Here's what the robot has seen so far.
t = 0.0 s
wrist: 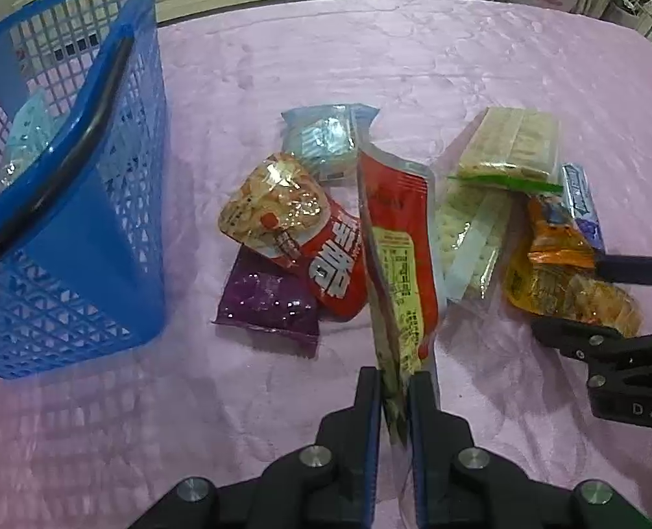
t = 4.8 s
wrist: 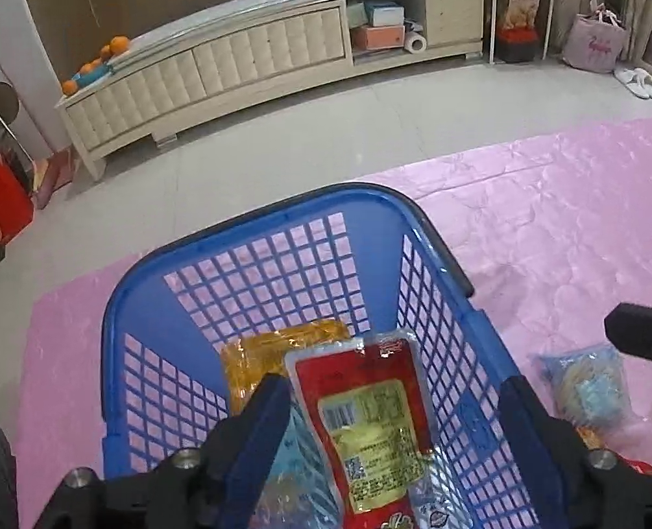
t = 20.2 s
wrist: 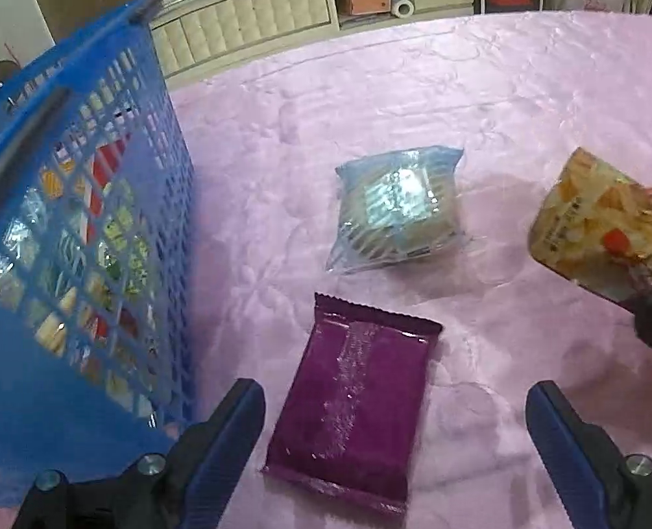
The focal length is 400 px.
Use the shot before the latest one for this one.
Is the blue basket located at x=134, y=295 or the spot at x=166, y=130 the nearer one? The blue basket located at x=134, y=295.
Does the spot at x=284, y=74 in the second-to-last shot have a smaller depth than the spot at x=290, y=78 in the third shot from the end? No.
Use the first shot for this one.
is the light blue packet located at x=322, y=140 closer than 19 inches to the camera Yes.
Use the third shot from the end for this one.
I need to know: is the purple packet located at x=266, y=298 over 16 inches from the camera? No.
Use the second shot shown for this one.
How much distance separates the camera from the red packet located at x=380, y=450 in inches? Approx. 7.6 inches.
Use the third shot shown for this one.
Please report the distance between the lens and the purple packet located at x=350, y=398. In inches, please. Approx. 5.6 inches.
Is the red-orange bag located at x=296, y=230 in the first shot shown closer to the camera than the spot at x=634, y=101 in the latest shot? Yes.
